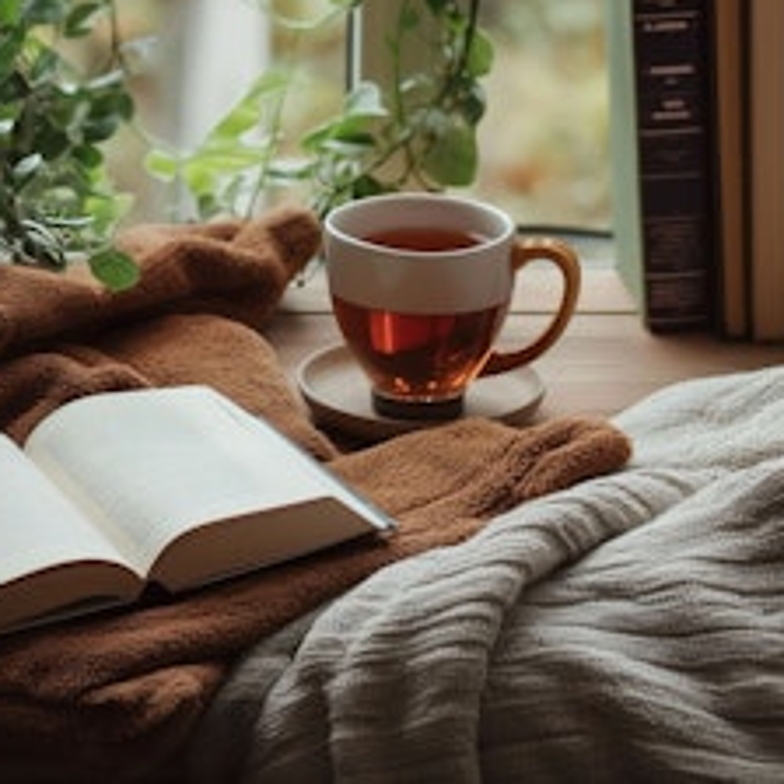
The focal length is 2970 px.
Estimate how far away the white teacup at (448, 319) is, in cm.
173.8
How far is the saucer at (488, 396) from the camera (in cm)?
178.5
